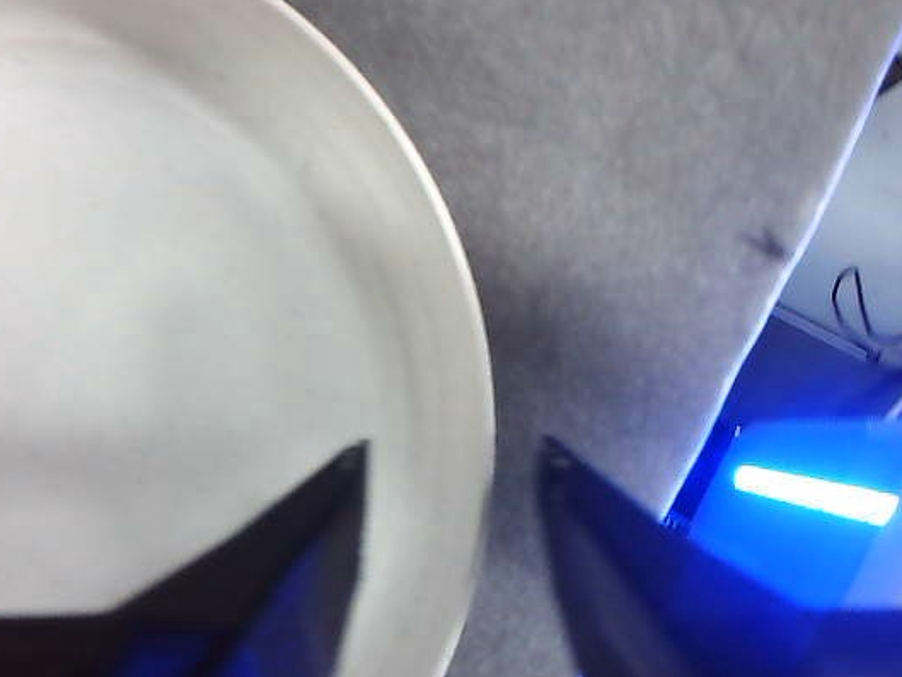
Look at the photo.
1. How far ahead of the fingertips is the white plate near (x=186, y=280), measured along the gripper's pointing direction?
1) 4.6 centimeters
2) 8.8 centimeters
1
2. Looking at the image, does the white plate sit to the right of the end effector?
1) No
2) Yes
1
